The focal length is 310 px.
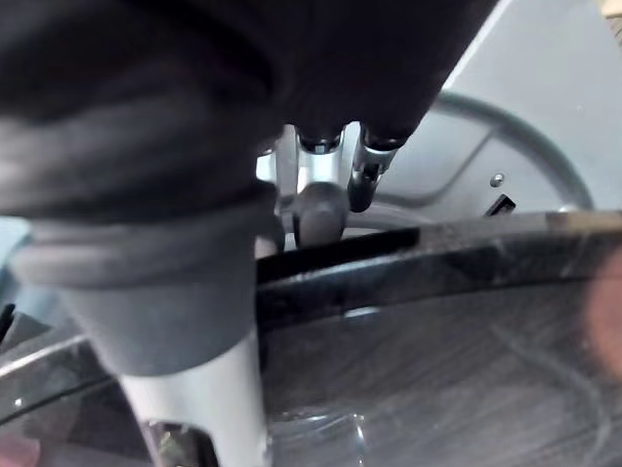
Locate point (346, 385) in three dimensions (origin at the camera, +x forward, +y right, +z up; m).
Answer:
(0.118, 0.014, -0.059)

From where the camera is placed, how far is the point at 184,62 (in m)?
0.041

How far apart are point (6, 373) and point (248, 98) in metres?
0.121

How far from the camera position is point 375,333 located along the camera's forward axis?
0.355 ft

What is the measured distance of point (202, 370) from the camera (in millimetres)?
67

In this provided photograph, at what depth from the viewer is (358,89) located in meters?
0.069

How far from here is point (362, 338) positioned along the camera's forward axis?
108mm

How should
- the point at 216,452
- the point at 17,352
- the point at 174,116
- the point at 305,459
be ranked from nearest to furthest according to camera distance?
the point at 174,116 < the point at 216,452 < the point at 17,352 < the point at 305,459

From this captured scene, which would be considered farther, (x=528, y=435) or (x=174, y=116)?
(x=528, y=435)

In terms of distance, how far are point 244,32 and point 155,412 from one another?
0.250 feet

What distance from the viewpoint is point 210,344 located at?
2.60 inches

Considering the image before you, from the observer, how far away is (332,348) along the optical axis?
10.7 cm

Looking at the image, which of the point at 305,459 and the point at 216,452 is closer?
the point at 216,452

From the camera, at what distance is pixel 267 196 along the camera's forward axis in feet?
0.216

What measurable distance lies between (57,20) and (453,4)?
58 millimetres

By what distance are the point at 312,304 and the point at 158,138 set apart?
6.8 cm

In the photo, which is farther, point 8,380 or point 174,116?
point 8,380

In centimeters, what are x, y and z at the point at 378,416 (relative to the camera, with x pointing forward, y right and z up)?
(13.0, 2.9, -7.8)

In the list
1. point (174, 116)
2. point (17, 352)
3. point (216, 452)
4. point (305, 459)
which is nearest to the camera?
point (174, 116)

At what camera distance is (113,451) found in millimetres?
118

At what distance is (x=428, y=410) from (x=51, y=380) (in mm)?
144

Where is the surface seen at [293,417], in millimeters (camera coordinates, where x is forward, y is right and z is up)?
(119, -7, -72)

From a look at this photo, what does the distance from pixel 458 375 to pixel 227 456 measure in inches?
3.73
